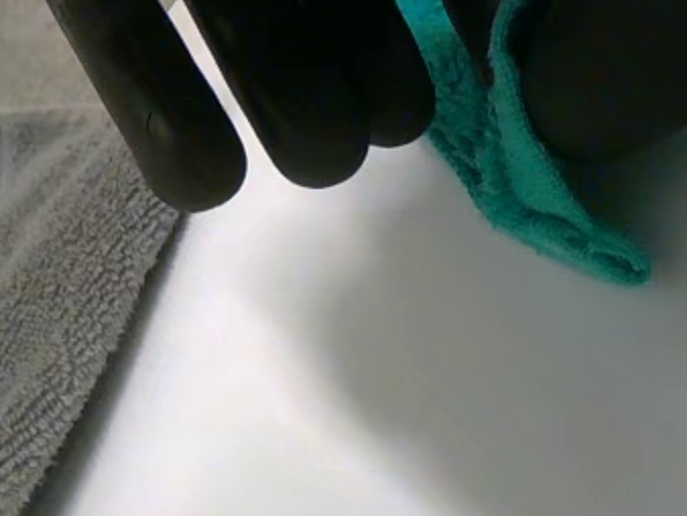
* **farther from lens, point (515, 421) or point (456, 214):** point (456, 214)
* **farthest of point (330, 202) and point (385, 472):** point (330, 202)
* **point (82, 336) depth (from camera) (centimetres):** 23
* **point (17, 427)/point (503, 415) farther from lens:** point (17, 427)
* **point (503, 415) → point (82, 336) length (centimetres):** 14
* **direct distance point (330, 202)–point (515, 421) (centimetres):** 9
